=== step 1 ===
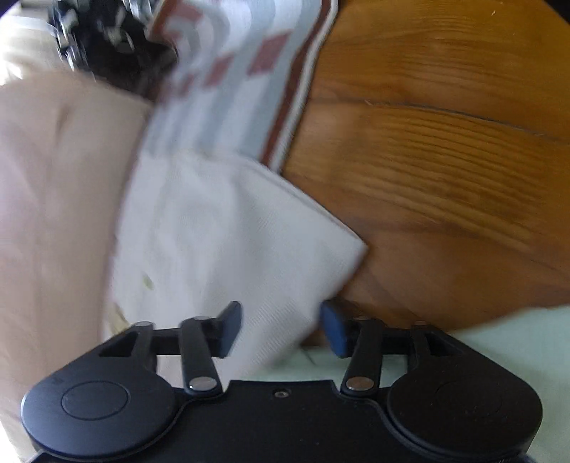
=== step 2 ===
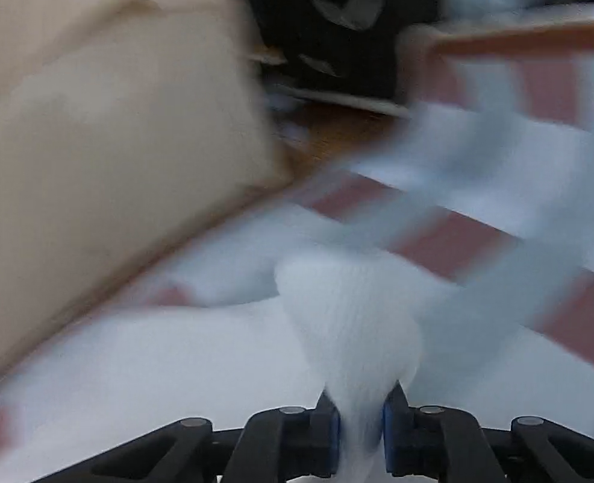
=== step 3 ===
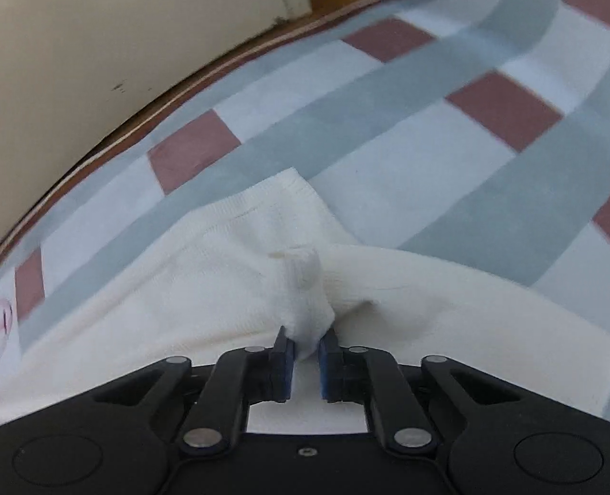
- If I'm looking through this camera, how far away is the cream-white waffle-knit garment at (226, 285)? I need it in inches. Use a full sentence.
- The cream-white waffle-knit garment at (226, 285) appears at a camera distance of 7 inches.
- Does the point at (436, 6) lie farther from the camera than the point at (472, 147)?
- yes
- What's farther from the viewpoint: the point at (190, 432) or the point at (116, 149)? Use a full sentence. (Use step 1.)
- Between the point at (190, 432) and the point at (116, 149), the one lying at greater depth is the point at (116, 149).
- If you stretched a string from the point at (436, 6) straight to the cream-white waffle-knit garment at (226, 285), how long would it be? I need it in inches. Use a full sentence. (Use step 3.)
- The cream-white waffle-knit garment at (226, 285) lies at a distance from the point at (436, 6) of about 13 inches.
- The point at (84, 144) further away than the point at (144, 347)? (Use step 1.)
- yes
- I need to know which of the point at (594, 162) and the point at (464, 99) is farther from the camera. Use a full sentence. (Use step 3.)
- Out of the point at (594, 162) and the point at (464, 99), the one further from the camera is the point at (464, 99).
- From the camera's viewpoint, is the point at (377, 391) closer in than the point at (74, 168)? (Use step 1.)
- yes
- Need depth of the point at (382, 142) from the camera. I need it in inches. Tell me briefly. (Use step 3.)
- The point at (382, 142) sits 8 inches from the camera.
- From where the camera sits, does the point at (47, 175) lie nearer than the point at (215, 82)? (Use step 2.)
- yes
